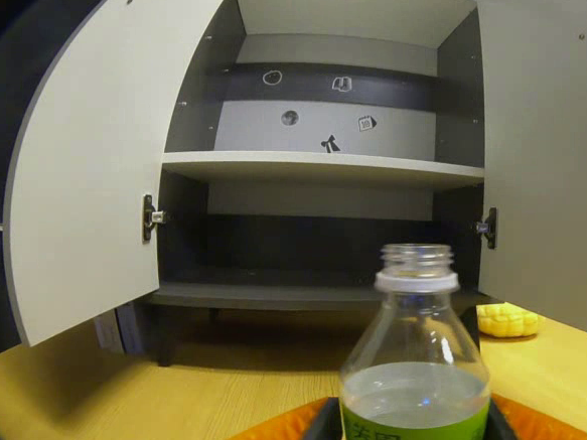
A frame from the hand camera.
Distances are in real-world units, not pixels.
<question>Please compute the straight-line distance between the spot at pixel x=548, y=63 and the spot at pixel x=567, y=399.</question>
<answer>around 49.8 centimeters</answer>
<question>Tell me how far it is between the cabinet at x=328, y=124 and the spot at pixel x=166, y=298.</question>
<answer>around 51.5 centimeters</answer>
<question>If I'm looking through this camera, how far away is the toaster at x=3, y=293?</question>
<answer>not visible</answer>
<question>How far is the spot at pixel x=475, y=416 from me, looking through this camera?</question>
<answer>around 8.2 centimeters</answer>
